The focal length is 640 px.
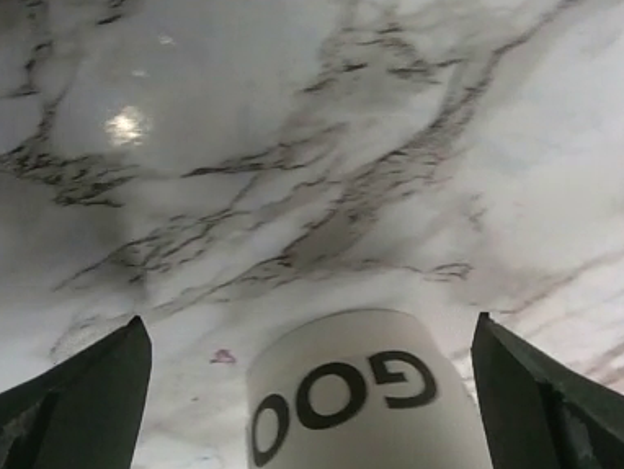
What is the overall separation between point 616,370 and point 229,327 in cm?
17.1

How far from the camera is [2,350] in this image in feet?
0.527

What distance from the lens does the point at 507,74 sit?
0.132 m

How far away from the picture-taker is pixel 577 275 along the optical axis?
19.5cm

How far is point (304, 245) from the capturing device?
15.7cm

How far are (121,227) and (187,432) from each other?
0.323 ft

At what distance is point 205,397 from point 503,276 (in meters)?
0.098

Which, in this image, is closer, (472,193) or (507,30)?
(507,30)

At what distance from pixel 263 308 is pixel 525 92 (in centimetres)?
8.5

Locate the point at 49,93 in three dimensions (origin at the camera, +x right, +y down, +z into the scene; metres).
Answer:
(-0.045, -0.024, 0.113)

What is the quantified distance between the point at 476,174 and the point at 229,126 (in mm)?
61

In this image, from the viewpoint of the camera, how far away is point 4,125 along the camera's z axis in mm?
115

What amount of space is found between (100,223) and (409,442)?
8.6 cm

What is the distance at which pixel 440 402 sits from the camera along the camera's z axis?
0.161 meters

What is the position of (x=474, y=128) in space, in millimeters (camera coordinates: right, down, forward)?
(36, -23, 141)

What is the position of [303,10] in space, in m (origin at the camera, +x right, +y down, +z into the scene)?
(-0.001, -0.039, 0.112)

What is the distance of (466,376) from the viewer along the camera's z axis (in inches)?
8.95

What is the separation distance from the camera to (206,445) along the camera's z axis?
0.222 meters

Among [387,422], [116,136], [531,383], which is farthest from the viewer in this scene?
[387,422]

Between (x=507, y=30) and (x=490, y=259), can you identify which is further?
(x=490, y=259)

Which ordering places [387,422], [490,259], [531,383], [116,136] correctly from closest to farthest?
[531,383] → [116,136] → [387,422] → [490,259]

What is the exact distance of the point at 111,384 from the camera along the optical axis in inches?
4.85

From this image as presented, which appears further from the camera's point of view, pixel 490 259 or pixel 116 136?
pixel 490 259
